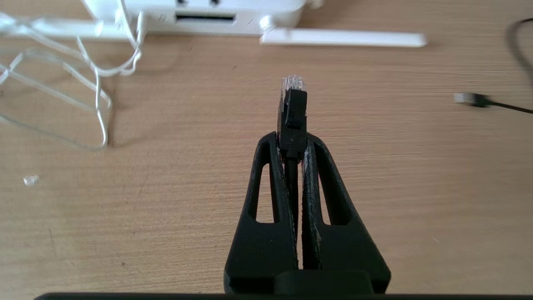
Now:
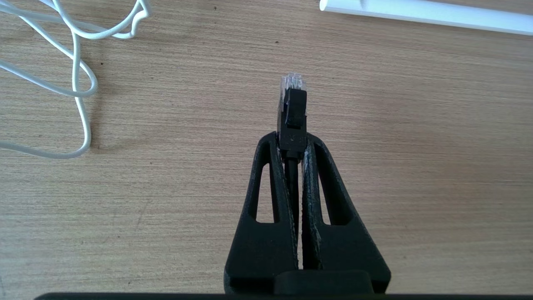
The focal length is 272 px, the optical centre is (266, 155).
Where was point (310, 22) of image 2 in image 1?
[258, 52]
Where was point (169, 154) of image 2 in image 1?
[160, 146]
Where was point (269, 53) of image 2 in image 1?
[229, 74]
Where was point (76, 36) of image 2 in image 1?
[98, 72]
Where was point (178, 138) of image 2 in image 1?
[167, 135]
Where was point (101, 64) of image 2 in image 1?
[114, 90]
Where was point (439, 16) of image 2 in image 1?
[349, 40]
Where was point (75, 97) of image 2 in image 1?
[97, 111]
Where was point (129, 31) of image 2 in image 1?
[131, 68]
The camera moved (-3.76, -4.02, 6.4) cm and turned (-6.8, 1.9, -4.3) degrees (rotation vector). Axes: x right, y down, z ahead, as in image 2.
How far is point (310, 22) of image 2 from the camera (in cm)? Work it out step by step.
In image 1: (258, 52)
Lens distortion: small
Without the rotation = (258, 52) rotated by (6.8, -1.9, 4.3) degrees = (258, 12)
Parallax in x = 258 − 310 = -52 px
Pixels from centre = 258 − 266 = -8 px
Depth = (focal length × move right − pixels from centre × move ahead) / parallax = (272 × (-3.76) − (-8) × 6.4) / (-52) = (-1022.72 − (-51.2)) / (-52) = -971.52 / (-52) = 18.7 cm
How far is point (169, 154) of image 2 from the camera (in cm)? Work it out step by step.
In image 1: (160, 146)
Lens distortion: small
Without the rotation = (160, 146) rotated by (6.8, -1.9, 4.3) degrees = (150, 105)
Parallax in y = 105 − 154 = -49 px
Pixels from centre = 105 − 155 = -50 px
Depth = (focal length × move down − pixels from centre × move ahead) / parallax = (272 × (-4.02) − (-50) × 6.4) / (-49) = (-1093.44 − (-320)) / (-49) = -773.44 / (-49) = 15.8 cm
